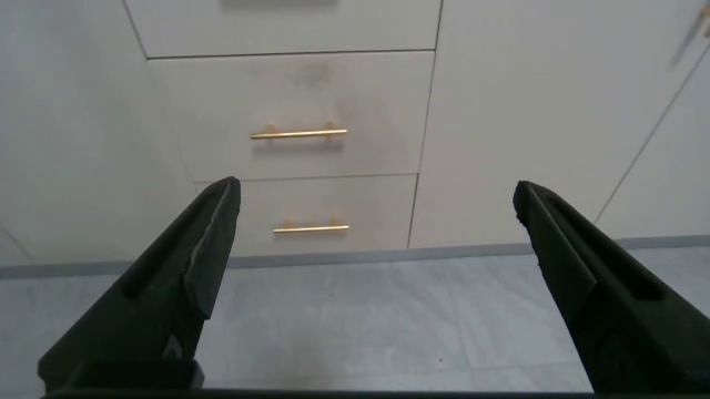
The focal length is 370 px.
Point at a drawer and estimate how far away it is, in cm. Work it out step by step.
Location: (230, 95)
Edge pixels: (172, 121), (425, 111)
Size in pixels = √((425 − 172)² + (121 − 111)²) = 253 px
Actual size ≈ 39.4 cm
Distance from the camera = focal length × actual size / size in pixels = 370 × 39.4 / 253 = 57.6 cm
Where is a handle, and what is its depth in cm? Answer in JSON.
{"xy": [331, 131], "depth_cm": 57.8}
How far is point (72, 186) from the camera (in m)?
0.65
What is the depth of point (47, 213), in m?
0.70
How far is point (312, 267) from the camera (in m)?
0.86
